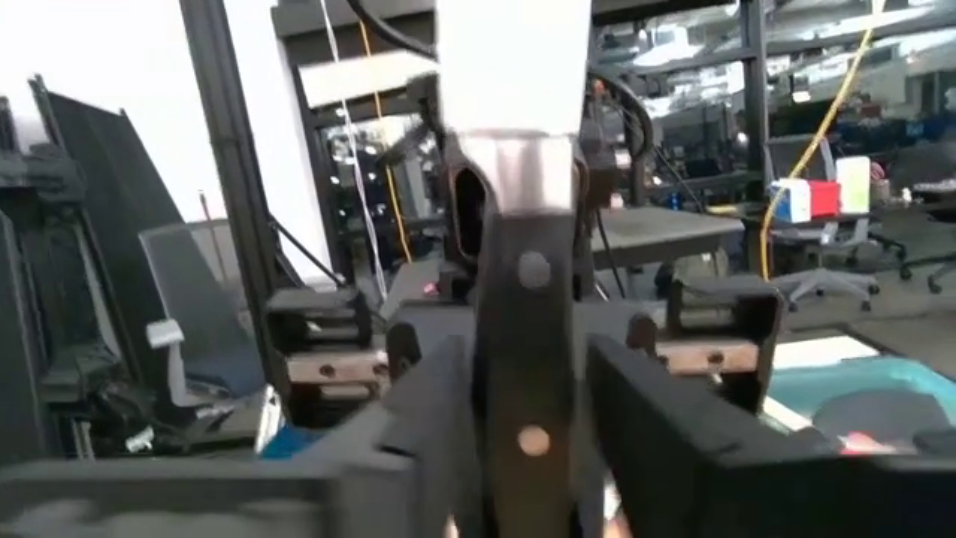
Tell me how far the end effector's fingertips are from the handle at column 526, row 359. Approximately 1.3 centimetres
